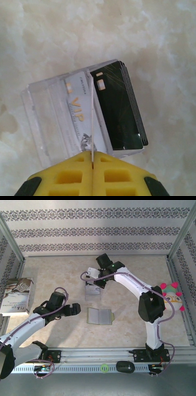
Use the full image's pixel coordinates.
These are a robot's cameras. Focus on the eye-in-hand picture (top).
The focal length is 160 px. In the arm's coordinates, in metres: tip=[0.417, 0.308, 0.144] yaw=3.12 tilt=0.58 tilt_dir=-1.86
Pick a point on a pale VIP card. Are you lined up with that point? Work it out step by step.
Pale VIP card: pixel (78, 116)
Spot straight below the gripper: (77, 139)
Gap right in the image ≈ 0.001 m
Gap up in the image ≈ 0.026 m
Image right, in the arm's axes = (cos(yaw), sin(yaw)) = (cos(3.12), sin(3.12)) = (-1.000, 0.022)
Image up, in the arm's axes = (-sin(yaw), cos(yaw)) = (-0.022, -1.000)
Move = gap right * image right + gap up * image up = 0.001 * (-1.000, 0.022) + 0.026 * (-0.022, -1.000) = (-0.002, -0.026) m
New position = tip + move = (0.417, 0.308) + (-0.002, -0.026) = (0.415, 0.282) m
Length of the move = sqrt((-0.002)^2 + (-0.026)^2) = 0.026 m
Lined up (within 0.02 m)? 0.026 >= 0.02, so no
